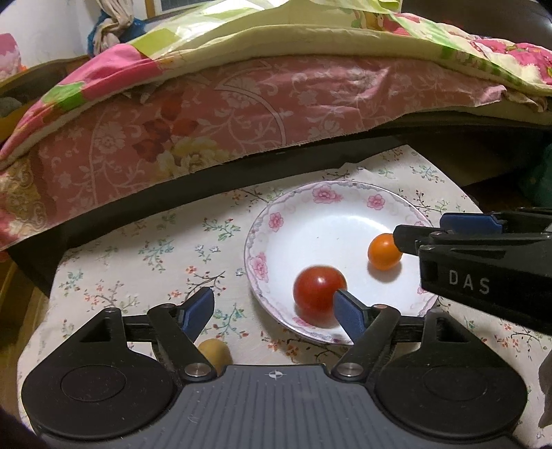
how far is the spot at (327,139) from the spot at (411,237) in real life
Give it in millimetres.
The 3D distance between the spot at (411,237) and the spot at (327,139) comes to 203 millimetres.
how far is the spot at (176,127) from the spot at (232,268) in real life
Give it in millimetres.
The 3D distance between the spot at (232,268) and the spot at (176,127) comes to 171 millimetres.
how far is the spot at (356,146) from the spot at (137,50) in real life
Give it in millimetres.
The 3D distance between the spot at (137,50) and the spot at (356,146) comes to 317 millimetres.
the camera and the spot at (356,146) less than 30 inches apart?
Yep
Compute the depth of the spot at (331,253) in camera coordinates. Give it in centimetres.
In this image, the depth of the spot at (331,253) is roughly 24.9 centimetres.
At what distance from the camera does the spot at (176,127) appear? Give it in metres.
Looking through the camera, the spot at (176,127) is about 0.261 metres away.
